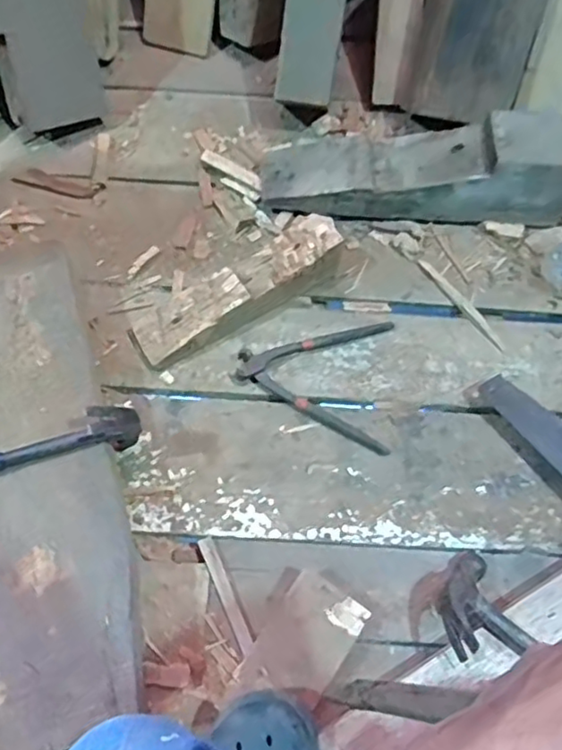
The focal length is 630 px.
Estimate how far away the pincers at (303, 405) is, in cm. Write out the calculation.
Endpoints: (238, 353), (388, 454)
Real span ≈ 22.8 cm
Span in pixels = sqrt((388 - 238)^2 + (454 - 353)^2) = 181 px
Distance from the camera = focal length * real span / span in pixels = 630 * 22.8 / 181 = 79.4 cm
